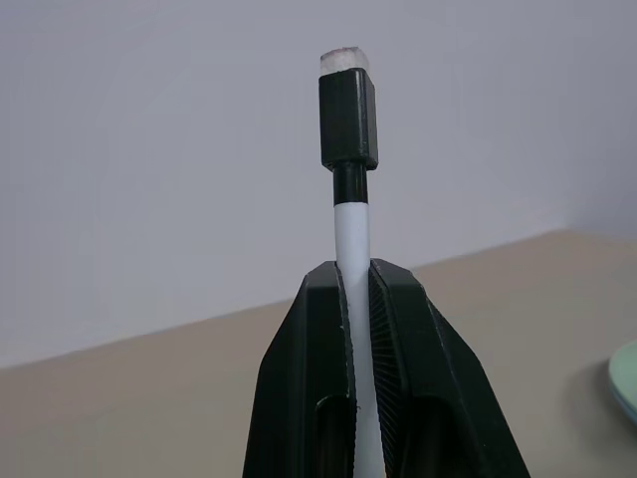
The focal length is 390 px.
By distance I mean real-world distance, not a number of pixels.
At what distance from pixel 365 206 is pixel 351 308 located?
2.7cm

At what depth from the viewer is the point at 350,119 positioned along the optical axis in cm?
9.9

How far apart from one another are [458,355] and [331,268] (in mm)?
36

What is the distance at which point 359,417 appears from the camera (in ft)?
0.285

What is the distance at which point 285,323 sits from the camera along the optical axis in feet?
0.231

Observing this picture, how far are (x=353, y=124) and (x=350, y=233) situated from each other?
28mm

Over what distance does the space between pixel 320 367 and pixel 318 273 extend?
0.097 feet

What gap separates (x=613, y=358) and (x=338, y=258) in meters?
0.379

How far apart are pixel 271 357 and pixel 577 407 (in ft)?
1.265

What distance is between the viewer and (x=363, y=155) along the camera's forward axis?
9.8 centimetres

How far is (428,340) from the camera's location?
0.065m

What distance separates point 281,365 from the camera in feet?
0.209

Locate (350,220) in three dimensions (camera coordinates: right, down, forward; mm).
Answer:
(8, -5, 98)

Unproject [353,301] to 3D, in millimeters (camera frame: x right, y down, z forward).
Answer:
(8, 14, 92)

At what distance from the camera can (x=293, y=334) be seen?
0.068m

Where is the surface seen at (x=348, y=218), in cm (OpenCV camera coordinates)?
(0.7, -0.5, 9.8)

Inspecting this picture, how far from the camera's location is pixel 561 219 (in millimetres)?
822

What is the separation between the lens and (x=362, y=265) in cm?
9.4
